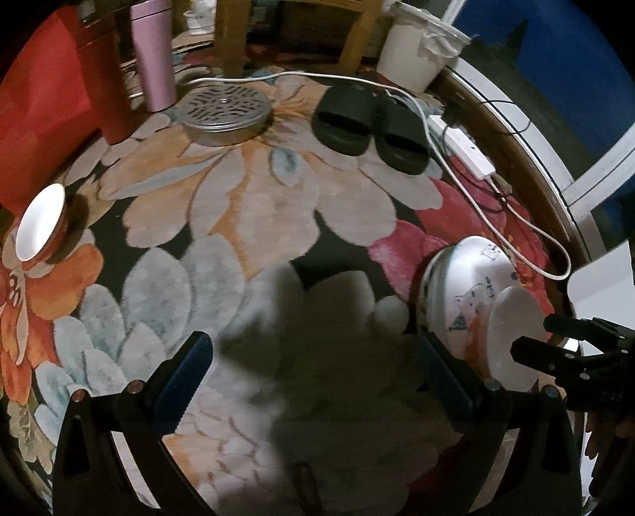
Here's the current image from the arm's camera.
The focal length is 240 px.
<question>Estimate the distance from the camera to pixel (458, 351).
1. 24.1 in
2. 40.7 in
3. 8.5 in
4. 14.3 in</question>
<answer>3. 8.5 in</answer>
<question>What's the camera's distance to pixel (294, 199)?
1. 11.0 in
2. 5.9 in
3. 3.1 in</question>
<answer>1. 11.0 in</answer>
<question>Please give distance of pixel (232, 154) from pixel (287, 158).
1. 2.9 in
2. 5.0 in</question>
<answer>1. 2.9 in</answer>
<question>Range to pixel (234, 62)?
1. 20.8 in
2. 12.6 in
3. 7.7 in
4. 34.1 in</question>
<answer>2. 12.6 in</answer>
